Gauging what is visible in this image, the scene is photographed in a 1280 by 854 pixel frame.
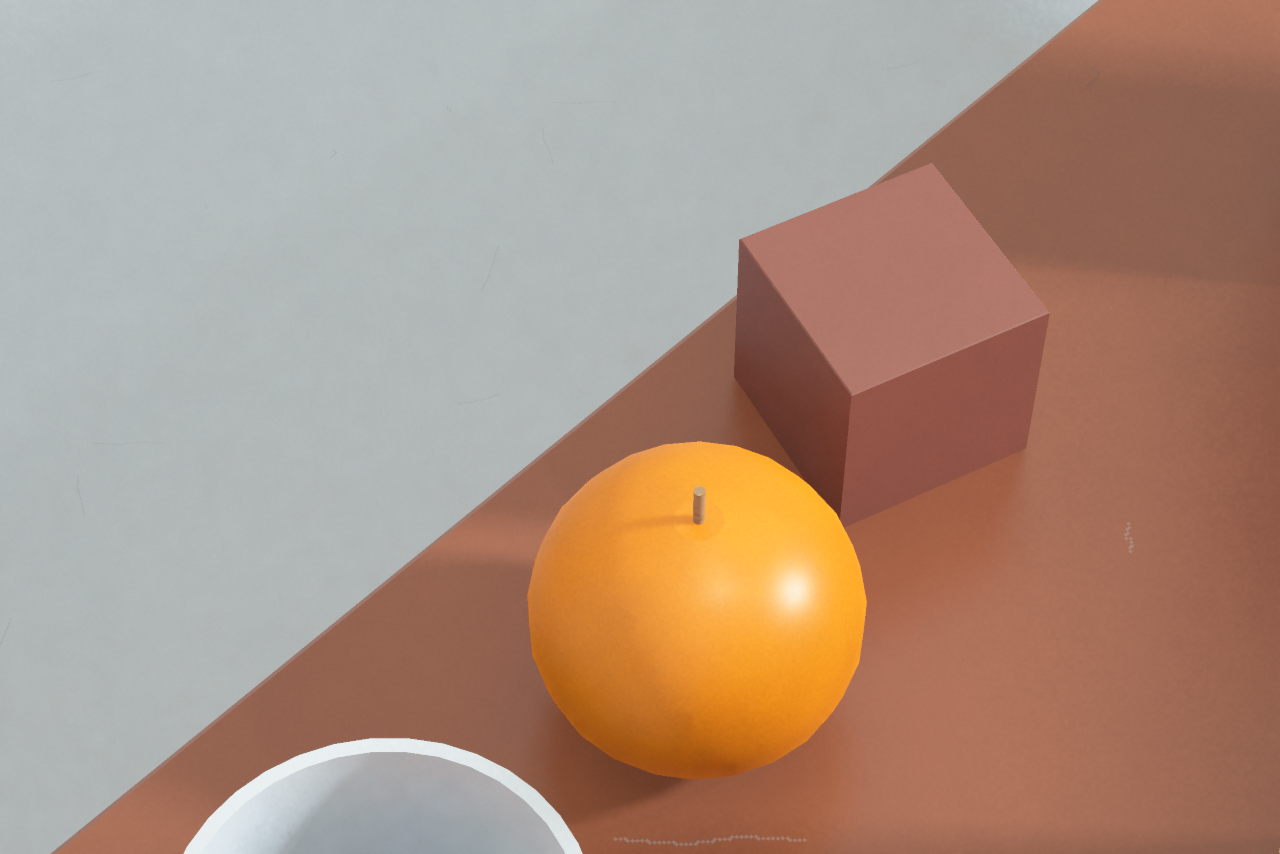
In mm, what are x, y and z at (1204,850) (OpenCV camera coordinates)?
(122, 92, 624)

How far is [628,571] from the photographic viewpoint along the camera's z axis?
592 millimetres

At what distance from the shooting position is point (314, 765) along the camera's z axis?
54.4 cm

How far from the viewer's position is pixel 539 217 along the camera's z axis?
66.73 inches

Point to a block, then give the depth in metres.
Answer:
(887, 343), 0.644 metres

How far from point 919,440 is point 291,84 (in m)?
1.152

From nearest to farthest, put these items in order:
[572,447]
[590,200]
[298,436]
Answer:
[572,447], [298,436], [590,200]

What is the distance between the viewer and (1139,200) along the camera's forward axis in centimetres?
73.9

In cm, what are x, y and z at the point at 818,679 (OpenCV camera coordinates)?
(3.7, 5.3, 59.9)

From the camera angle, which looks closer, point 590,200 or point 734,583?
point 734,583

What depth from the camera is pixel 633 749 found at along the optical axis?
0.603 meters

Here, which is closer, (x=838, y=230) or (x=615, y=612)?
(x=615, y=612)

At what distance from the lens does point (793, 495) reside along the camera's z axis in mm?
606

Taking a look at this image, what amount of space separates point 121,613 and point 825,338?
3.097 feet

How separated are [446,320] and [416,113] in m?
0.164

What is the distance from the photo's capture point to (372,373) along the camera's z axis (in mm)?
1624

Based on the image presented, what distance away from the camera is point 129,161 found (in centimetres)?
172.3

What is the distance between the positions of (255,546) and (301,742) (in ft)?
3.020
